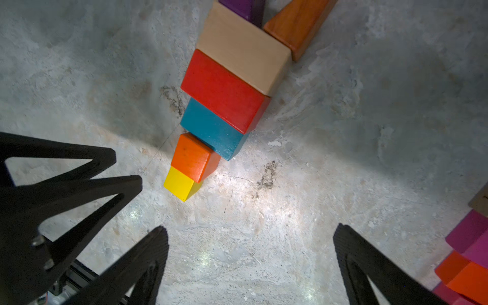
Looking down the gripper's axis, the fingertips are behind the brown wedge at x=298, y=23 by 6.4 centimetres.
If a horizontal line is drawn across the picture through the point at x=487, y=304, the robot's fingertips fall above it.
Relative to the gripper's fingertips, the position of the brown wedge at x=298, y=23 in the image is higher.
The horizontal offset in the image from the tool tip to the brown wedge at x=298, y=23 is 2.9 centimetres to the right.
